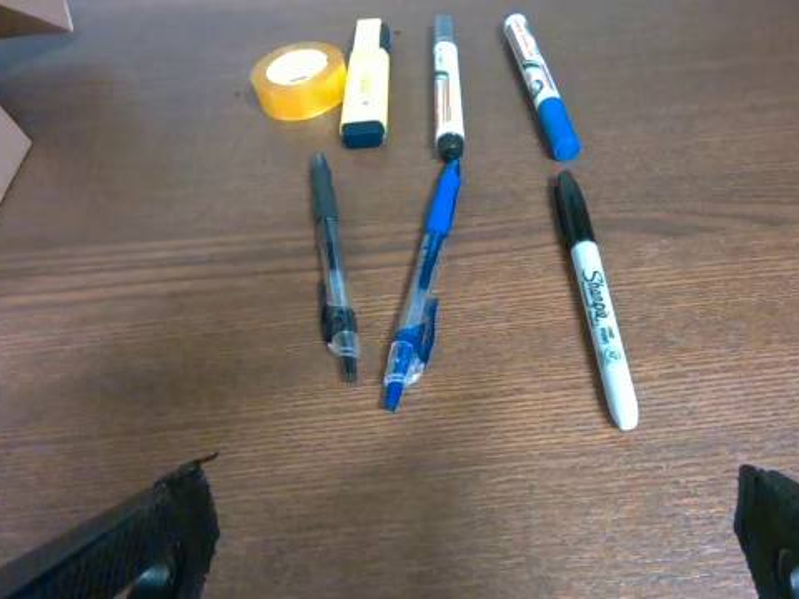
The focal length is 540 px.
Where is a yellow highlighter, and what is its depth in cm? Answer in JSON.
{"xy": [365, 102], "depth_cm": 30.9}
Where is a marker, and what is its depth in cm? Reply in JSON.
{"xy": [576, 230], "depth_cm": 25.0}
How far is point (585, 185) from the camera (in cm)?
28.4
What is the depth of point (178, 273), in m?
0.259
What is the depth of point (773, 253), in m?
0.252
